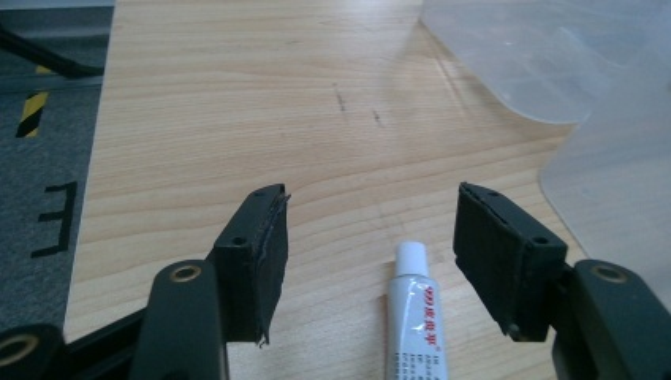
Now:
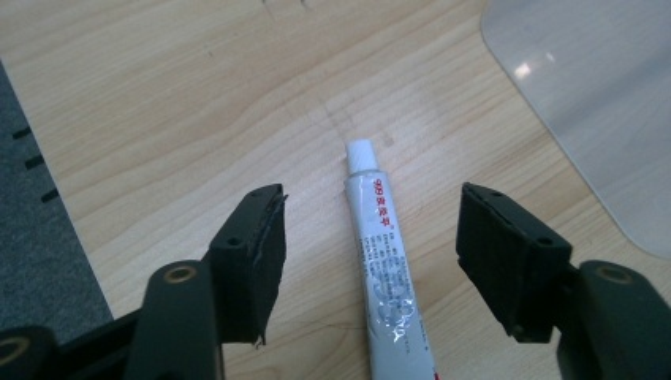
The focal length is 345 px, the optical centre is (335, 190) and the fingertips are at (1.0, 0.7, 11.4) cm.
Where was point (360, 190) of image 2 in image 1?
[406, 294]
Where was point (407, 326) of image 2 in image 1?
out of view
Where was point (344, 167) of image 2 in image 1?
[388, 269]
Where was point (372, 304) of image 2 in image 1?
out of view
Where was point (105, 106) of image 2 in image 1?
[169, 149]
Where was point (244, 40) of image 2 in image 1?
[317, 133]
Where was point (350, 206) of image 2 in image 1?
[391, 311]
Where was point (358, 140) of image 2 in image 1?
[412, 242]
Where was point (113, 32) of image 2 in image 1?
[205, 97]
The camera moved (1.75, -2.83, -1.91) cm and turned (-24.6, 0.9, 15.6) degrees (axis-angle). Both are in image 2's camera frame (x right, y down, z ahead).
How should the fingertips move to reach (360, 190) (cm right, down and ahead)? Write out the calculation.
Match in image 1: (406, 294)
Lens distortion: small
Without the rotation = (406, 294) rotated by (24.6, -0.9, -15.6) degrees = (404, 123)
Shift in y = 123 - 190 = -67 px
Pixels from centre = 123 - 190 = -67 px
Depth = (focal length * move down - pixels from centre * move ahead) / shift = (345 * (-2.83) - (-67) * (-1.91)) / (-67) = (-976.35 - 127.97) / (-67) = -1104.32 / (-67) = 16.5 cm
Right of the camera = (x - centre x) * depth / focal length = (360 - 335) * 16.5 / 345 = 1.2 cm
Down from the camera = (y - centre y) * depth / focal length = (190 - 190) * 16.5 / 345 = 0.0 cm
From the fingertips = (right, down, depth) - fingertips = (1.2, 0.0, 16.5) - (1.0, 0.7, 11.4) = (0.2, -0.7, 5.1) cm
Between the fingers? no
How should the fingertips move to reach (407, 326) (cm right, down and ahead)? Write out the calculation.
Match in image 1: out of view, so can't triangulate
Depth ≈ 15.1 cm
Right of the camera = (x - centre x) * depth / focal length = (407 - 335) * 15.1 / 345 = 3.2 cm
Down from the camera = (y - centre y) * depth / focal length = (326 - 190) * 15.1 / 345 = 6.0 cm
From the fingertips = (right, down, depth) - fingertips = (3.2, 6.0, 15.1) - (1.0, 0.7, 11.4) = (2.2, 5.3, 3.7) cm
Between the fingers? no
